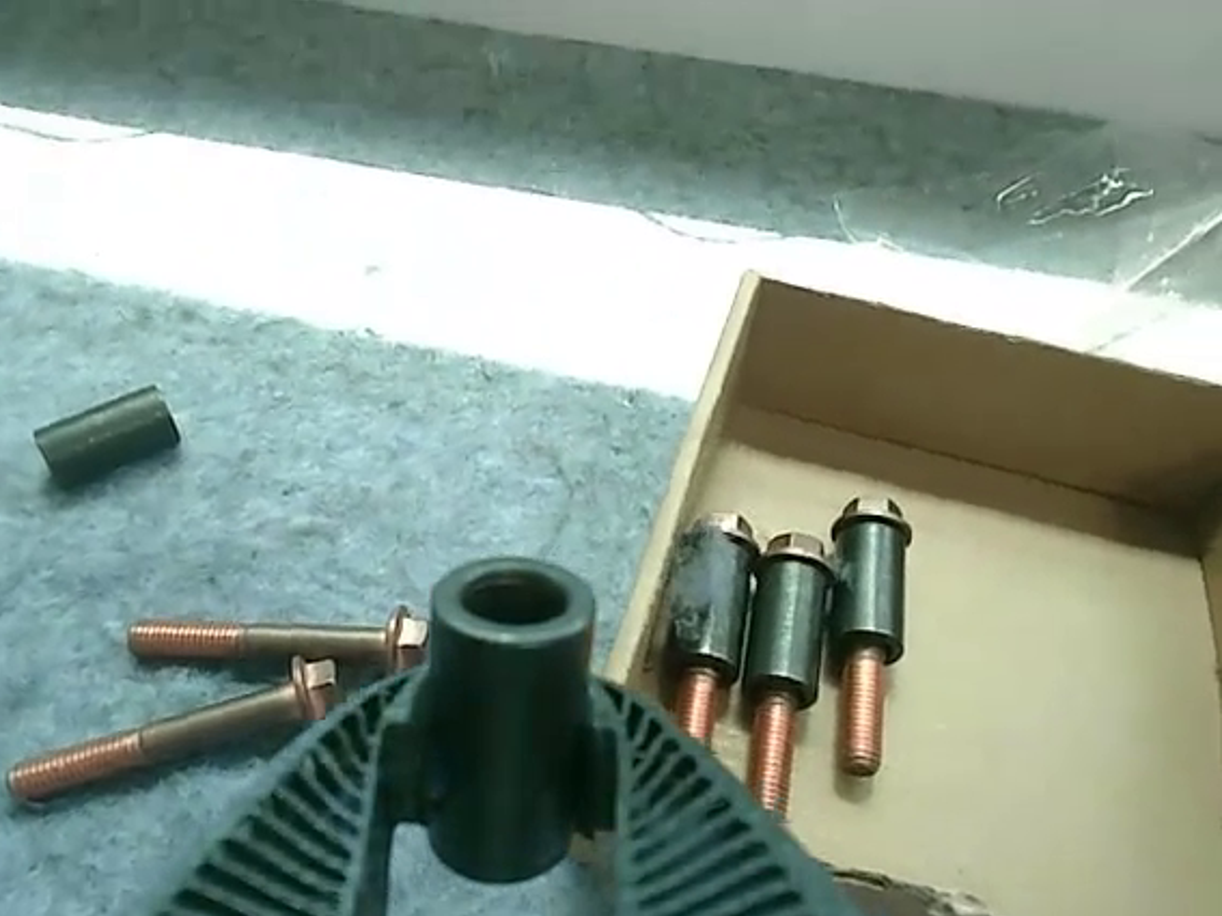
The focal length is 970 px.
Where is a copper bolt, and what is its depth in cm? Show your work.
Position in the image: (304, 697)
Edges: (16, 798), (335, 678)
Span in pixels = sqrt((335 - 16)**2 + (798 - 678)**2) = 341 px
True span ~ 7.3 cm
Depth = focal length * true span / span in pixels = 970 * 7.3 / 341 = 20.8 cm
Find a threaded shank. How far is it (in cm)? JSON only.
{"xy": [65, 770], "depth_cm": 21.5}
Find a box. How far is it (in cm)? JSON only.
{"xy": [1033, 841], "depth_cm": 22.0}
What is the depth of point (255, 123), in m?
0.381
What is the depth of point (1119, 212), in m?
0.350
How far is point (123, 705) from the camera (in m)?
0.231
